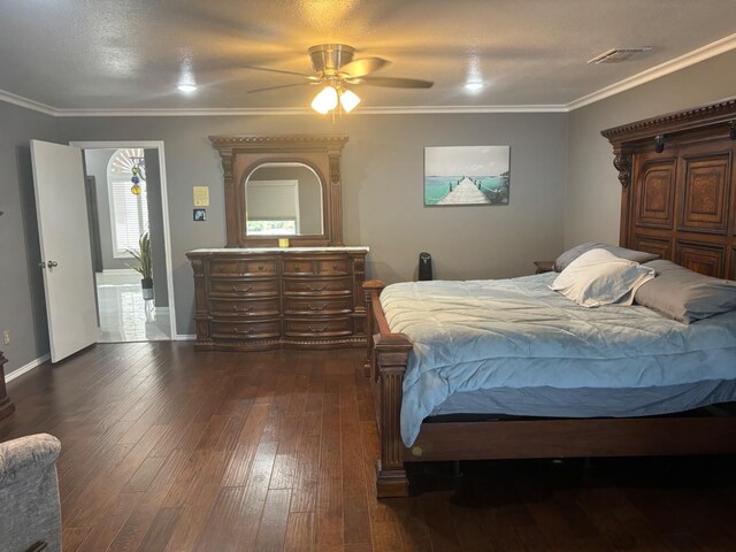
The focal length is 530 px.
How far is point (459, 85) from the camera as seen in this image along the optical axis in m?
4.45

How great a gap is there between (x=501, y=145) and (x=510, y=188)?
17.8 inches

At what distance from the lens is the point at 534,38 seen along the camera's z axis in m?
3.15

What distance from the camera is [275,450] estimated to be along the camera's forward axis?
3.13m

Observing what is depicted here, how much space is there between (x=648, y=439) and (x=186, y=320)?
15.0 ft

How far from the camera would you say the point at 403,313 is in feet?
10.5

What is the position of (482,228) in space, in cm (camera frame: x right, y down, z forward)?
(123, -51, 575)

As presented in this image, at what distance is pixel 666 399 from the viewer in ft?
8.65

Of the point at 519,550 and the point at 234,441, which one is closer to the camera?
the point at 519,550

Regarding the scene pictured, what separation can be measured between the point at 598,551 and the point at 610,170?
3537mm

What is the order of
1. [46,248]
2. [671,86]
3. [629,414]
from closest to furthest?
[629,414] → [671,86] → [46,248]

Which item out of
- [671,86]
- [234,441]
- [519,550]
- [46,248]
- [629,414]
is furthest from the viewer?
[46,248]

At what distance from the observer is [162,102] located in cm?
502

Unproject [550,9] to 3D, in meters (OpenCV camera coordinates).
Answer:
(0.91, -1.33, 2.67)

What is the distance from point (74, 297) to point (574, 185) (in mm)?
5136

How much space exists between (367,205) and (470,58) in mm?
2323

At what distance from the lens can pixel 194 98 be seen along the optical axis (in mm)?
4801

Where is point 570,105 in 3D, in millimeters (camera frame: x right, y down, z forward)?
(2069, -1741, 5445)

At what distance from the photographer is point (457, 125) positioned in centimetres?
558

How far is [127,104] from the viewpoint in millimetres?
5055

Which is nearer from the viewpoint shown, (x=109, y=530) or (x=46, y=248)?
(x=109, y=530)

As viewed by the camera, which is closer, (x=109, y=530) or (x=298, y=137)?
(x=109, y=530)

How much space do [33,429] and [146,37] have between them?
258 cm
